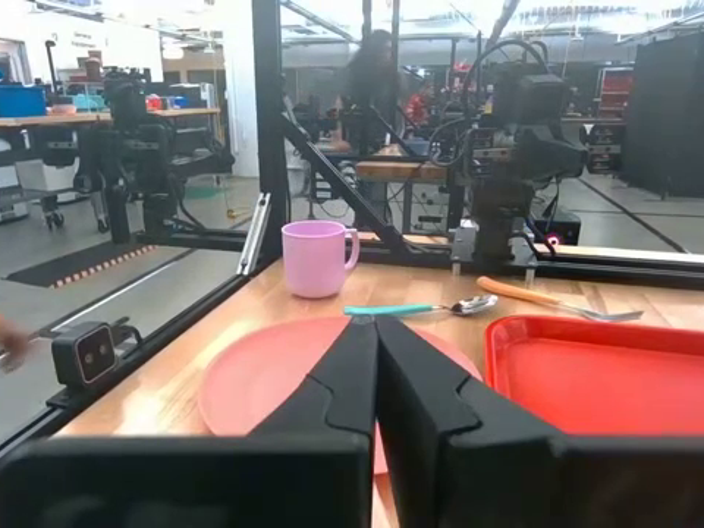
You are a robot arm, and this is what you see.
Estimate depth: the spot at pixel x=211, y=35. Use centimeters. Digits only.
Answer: 522.4
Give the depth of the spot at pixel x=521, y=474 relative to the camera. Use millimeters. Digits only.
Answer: 43
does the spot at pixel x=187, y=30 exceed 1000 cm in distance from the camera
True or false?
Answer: false
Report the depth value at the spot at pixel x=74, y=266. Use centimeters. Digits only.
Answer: 321.5
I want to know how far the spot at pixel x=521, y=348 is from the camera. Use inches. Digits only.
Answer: 20.0
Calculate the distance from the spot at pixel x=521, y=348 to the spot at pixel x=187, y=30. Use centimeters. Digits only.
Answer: 575.6
